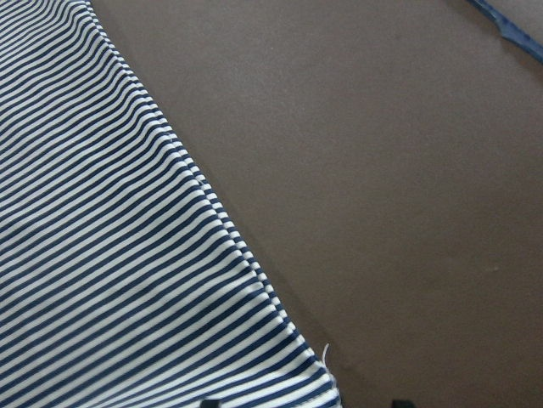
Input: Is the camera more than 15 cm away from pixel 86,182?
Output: Yes
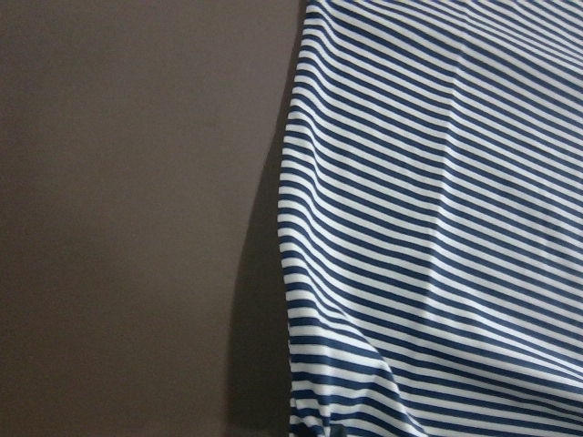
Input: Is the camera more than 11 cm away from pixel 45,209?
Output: Yes
